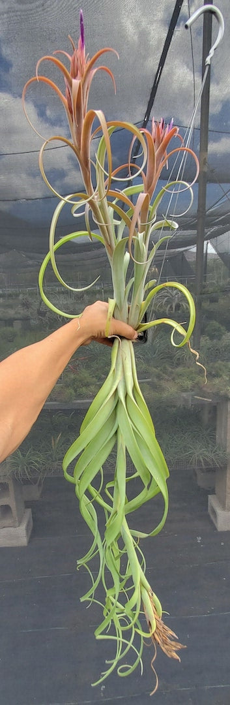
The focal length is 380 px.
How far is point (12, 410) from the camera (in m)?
0.58
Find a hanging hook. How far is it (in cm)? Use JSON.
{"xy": [219, 23], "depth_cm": 57.3}
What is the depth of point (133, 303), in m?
0.71
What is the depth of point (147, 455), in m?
0.70
